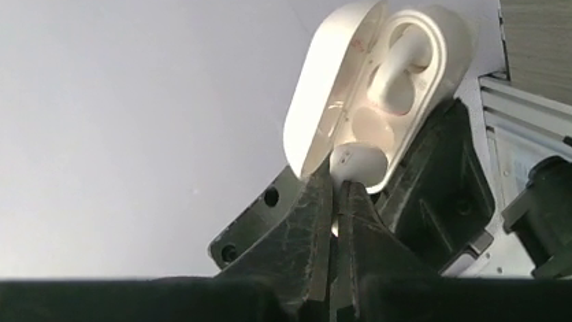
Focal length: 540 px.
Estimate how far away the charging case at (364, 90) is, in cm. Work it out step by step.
Real size ≈ 3.7 cm
Edges: (303, 70), (429, 112)
Size in pixels = √((429 − 303)² + (112 − 70)²) = 133 px
Depth = focal length × real size ÷ size in pixels = 540 × 3.7 ÷ 133 = 15.0 cm
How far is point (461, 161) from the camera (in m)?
0.189
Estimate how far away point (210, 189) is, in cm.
66.8
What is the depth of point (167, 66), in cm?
61.4
